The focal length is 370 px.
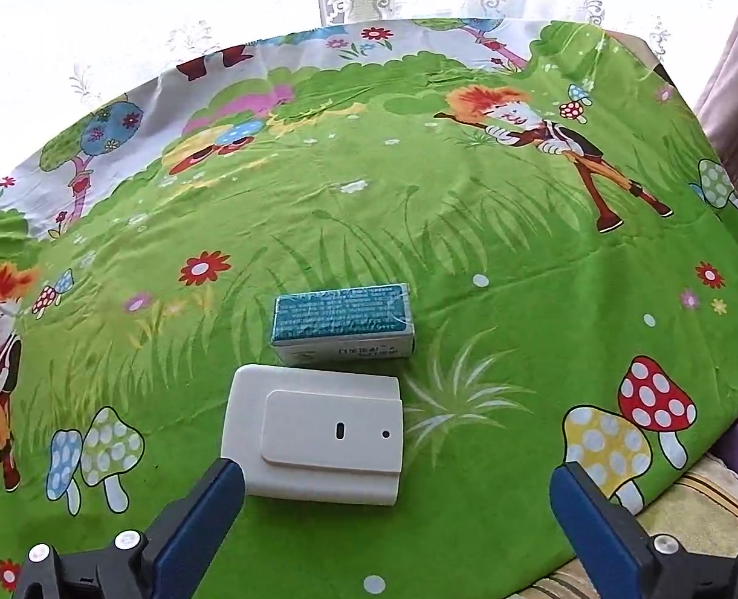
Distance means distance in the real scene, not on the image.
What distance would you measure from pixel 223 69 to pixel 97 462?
0.486m

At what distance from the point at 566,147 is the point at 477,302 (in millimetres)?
222

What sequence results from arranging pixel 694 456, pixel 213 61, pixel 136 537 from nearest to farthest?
pixel 136 537 < pixel 694 456 < pixel 213 61

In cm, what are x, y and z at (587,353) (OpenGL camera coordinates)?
(12.5, -2.8, -18.6)

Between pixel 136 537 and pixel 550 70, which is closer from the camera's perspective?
pixel 136 537

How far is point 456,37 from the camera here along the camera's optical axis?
44.7 cm

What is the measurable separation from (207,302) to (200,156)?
8.32 inches

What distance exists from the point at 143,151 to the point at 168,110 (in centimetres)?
7.0

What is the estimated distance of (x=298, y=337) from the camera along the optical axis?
0.579ft

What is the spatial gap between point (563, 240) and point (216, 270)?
9.58 inches

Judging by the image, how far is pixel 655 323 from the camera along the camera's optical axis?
0.634ft

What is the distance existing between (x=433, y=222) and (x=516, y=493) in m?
0.177

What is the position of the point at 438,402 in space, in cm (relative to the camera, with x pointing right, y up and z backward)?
(3.5, -5.1, -18.0)

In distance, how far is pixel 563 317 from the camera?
20.1cm

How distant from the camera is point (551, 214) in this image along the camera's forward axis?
25.3 cm

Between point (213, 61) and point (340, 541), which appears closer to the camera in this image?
point (340, 541)

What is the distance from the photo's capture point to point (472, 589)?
125 mm

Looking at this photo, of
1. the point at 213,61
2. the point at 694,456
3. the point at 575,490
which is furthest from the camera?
the point at 213,61

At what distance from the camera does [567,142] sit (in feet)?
1.038

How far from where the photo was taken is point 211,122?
0.395 m

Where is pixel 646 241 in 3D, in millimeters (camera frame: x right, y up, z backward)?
(218, 56, -235)

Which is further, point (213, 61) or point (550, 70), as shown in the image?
point (213, 61)

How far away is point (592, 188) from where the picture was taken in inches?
10.62
